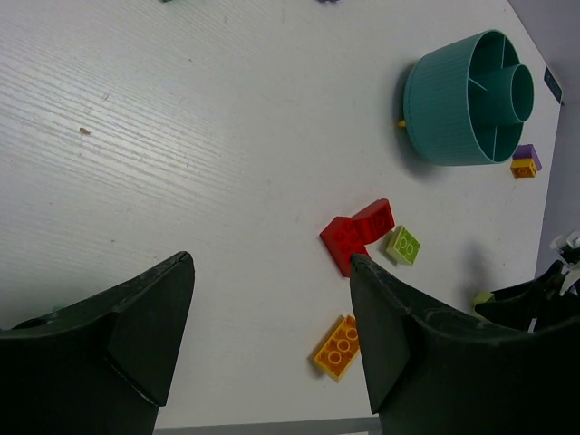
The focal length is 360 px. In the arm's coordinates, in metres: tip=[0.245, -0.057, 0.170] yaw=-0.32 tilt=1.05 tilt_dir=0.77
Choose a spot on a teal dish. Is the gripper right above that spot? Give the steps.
Teal dish: at (462, 79)
Spot straight below the gripper: (149, 240)
Error right in the picture: about 0.283 m
Error up in the picture: about 0.160 m
Picture right, in the arm's axes = (cos(yaw), sin(yaw)) = (cos(-0.32), sin(-0.32)) = (0.949, -0.315)
Picture up, in the arm's axes = (-sin(yaw), cos(yaw)) = (0.315, 0.949)
Move = error right * picture right + error up * picture up = 0.283 * (0.949, -0.315) + 0.160 * (0.315, 0.949) = (0.319, 0.063) m
Goal = tip + move = (0.245, -0.057) + (0.319, 0.063) = (0.564, 0.006) m
Length of the move = sqrt(0.319^2 + 0.063^2) = 0.325 m
Lined up (within 0.02 m)? 0.325 >= 0.02, so no
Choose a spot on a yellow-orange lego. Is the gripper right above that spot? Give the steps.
Yellow-orange lego: at (339, 351)
Spot straight below the gripper: (149, 240)
Error right in the picture: about 0.188 m
Error up in the picture: about -0.123 m
Picture right, in the arm's axes = (cos(yaw), sin(yaw)) = (cos(-0.32), sin(-0.32)) = (0.949, -0.315)
Picture up, in the arm's axes = (-sin(yaw), cos(yaw)) = (0.315, 0.949)
Move = error right * picture right + error up * picture up = 0.188 * (0.949, -0.315) + (-0.123) * (0.315, 0.949) = (0.140, -0.176) m
Goal = tip + move = (0.245, -0.057) + (0.140, -0.176) = (0.385, -0.233) m
Length of the move = sqrt(0.140^2 + (-0.176)^2) = 0.225 m
Lined up (within 0.02 m)? 0.225 >= 0.02, so no
